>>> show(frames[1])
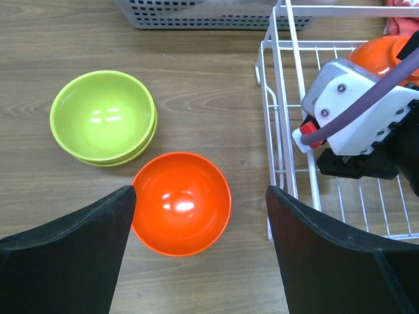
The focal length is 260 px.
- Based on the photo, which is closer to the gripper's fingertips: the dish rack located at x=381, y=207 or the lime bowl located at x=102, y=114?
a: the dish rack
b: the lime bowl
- b
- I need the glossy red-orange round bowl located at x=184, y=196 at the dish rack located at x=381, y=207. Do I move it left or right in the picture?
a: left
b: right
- b
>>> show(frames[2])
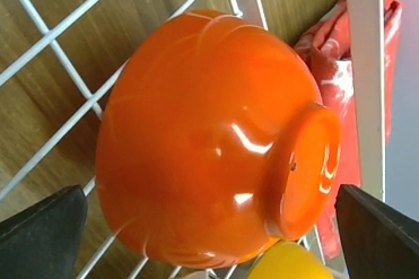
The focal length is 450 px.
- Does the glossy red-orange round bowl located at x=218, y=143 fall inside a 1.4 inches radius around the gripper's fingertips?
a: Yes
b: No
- a
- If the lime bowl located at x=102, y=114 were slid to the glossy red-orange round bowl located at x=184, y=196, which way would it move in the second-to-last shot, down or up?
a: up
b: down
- b
